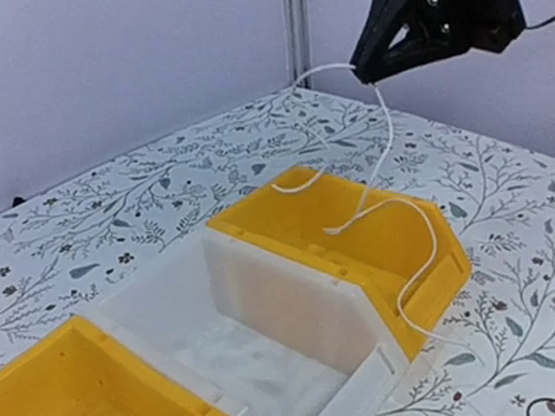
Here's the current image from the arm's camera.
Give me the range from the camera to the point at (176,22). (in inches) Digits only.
29.0
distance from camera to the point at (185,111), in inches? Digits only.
31.7
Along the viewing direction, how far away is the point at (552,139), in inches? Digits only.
26.0
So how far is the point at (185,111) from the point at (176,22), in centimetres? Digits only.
14.6
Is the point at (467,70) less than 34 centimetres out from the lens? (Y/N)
N
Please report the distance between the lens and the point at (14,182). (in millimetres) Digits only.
628
